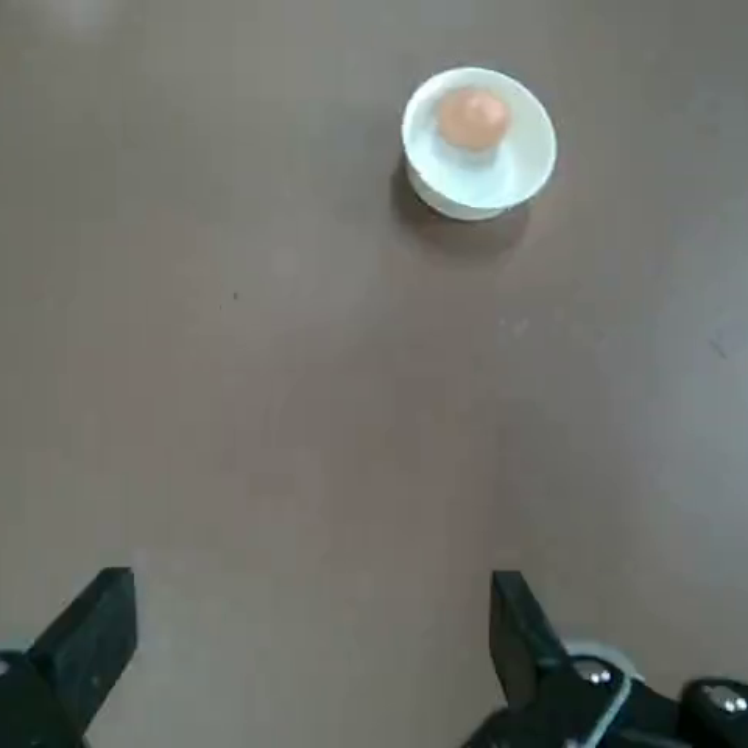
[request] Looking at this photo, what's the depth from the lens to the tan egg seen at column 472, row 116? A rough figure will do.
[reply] About 47 centimeters from the camera.
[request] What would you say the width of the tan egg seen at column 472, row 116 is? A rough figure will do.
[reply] Just about 6 centimeters.
